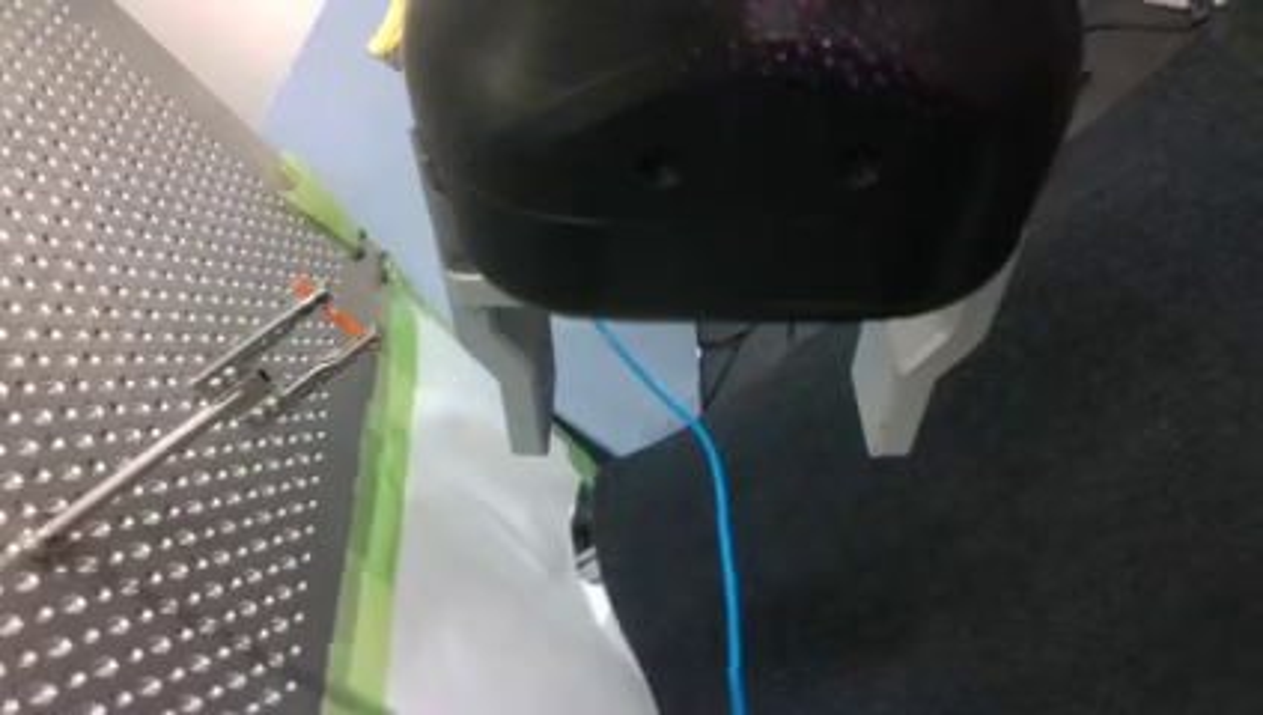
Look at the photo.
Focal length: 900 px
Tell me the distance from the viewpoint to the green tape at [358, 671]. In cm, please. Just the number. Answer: 48.1
